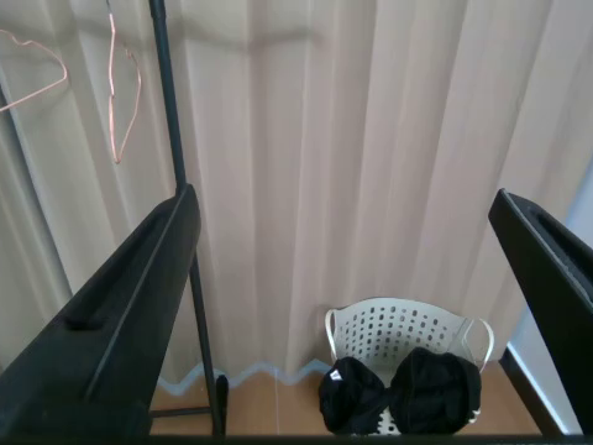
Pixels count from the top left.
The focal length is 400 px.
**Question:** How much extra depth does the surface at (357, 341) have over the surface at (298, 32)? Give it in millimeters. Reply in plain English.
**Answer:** Depth difference is 529 mm.

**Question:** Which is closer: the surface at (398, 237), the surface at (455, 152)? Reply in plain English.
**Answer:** That's the surface at (455, 152).

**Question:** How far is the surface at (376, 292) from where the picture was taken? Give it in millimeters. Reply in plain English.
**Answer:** 1283 mm or so.

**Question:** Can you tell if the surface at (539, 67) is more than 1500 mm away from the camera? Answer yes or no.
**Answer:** No.

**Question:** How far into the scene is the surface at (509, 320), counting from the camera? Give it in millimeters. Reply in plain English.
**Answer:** The depth is 1343 mm.

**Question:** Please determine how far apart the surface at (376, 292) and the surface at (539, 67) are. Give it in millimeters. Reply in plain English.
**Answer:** Roughly 763 mm in a straight line.

